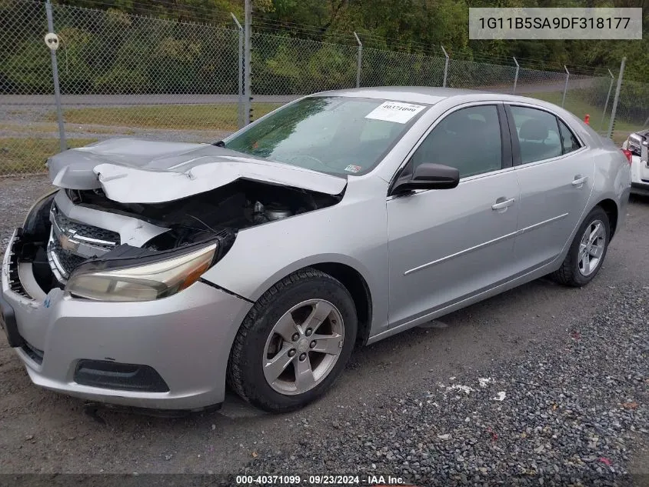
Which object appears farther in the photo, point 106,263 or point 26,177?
point 26,177

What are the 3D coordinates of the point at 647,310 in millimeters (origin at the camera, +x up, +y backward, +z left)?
(-535, -4455, -2577)

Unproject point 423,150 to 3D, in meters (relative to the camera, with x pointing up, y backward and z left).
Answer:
(0.56, -3.35, -0.59)

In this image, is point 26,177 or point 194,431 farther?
point 26,177

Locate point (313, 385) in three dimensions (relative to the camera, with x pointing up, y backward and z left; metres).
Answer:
(-0.74, -2.91, 0.06)

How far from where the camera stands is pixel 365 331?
314 centimetres

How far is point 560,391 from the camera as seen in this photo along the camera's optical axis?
318cm

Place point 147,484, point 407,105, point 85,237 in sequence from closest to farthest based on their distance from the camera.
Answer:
point 147,484, point 85,237, point 407,105

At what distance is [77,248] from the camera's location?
9.08ft

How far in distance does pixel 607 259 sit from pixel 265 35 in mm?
6987

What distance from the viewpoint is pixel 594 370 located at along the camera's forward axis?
345cm

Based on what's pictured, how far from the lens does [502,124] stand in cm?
394

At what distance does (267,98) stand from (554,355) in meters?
9.29

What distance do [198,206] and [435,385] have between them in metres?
1.67

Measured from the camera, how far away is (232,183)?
2.88 m

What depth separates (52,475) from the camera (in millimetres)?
2360

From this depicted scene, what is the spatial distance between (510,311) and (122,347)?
304 cm

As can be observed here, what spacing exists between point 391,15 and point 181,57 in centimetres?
1585

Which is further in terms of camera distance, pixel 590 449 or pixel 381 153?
pixel 381 153

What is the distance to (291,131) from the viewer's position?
12.5 ft

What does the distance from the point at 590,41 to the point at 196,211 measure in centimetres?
3977

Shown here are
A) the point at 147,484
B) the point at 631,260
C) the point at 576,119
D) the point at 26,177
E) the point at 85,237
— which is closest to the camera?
the point at 147,484

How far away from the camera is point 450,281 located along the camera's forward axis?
3.48 m
